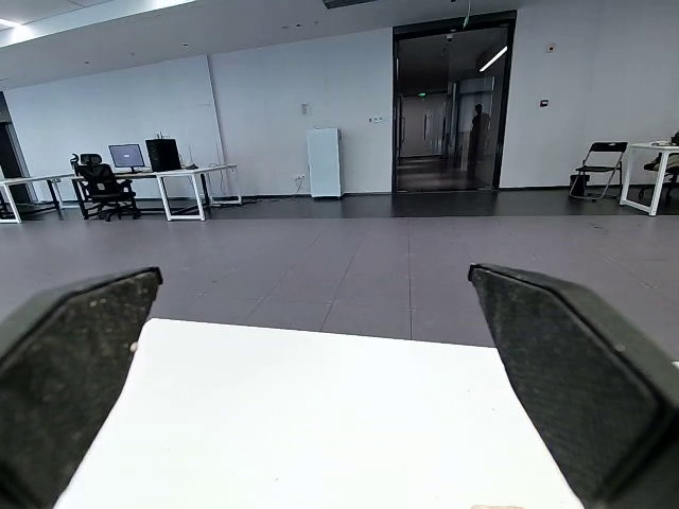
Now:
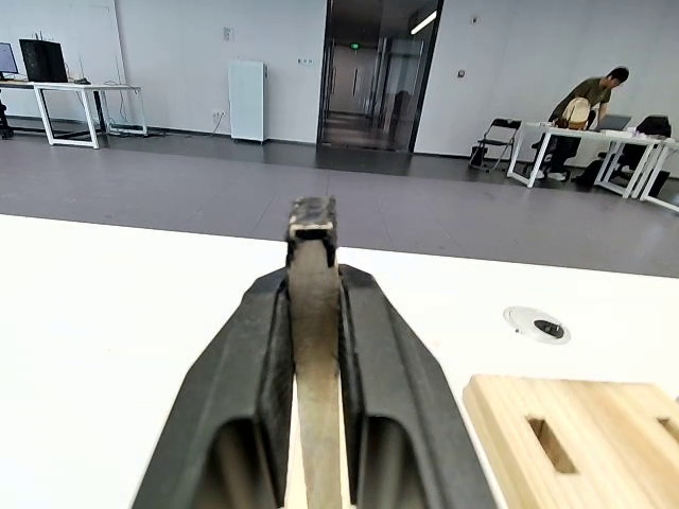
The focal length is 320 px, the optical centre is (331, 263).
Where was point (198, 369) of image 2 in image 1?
on the gripper
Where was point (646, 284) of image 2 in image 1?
out of view
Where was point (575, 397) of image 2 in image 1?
out of view
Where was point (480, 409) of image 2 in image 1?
out of view
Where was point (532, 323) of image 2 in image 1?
out of view
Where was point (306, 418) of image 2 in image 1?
out of view
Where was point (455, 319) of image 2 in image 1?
hidden
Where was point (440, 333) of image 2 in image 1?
hidden
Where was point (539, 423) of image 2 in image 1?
out of view
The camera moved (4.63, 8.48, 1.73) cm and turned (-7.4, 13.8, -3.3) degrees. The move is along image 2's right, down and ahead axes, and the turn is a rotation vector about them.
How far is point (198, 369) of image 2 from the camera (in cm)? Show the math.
Same point in image 1: it moves with the camera, so can't triangulate
Depth by eye ~ 6.0 cm
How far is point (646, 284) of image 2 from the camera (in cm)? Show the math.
Same point in image 1: out of view, so can't triangulate
Depth by eye ~ 42.9 cm
